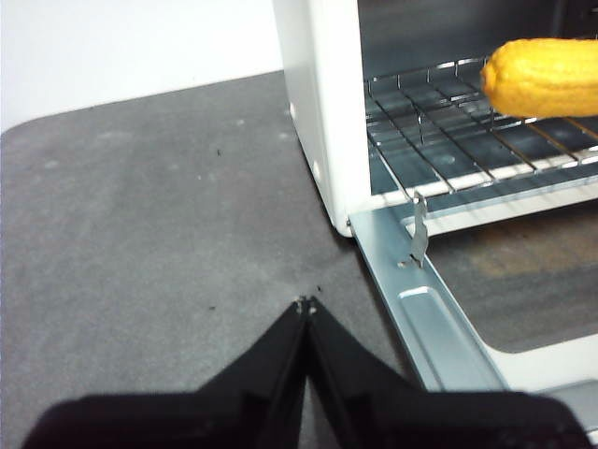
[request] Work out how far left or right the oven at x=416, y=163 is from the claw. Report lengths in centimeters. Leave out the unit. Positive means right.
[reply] +9.7
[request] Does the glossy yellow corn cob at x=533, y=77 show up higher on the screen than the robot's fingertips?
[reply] yes
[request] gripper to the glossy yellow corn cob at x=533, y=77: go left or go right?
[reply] right
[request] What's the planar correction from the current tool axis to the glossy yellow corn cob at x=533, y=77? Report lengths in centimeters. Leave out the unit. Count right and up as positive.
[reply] [+12.6, +6.5]
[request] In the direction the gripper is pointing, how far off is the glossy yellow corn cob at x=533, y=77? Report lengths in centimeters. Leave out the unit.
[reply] 14.8
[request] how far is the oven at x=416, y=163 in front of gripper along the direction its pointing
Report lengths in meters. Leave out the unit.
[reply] 0.267
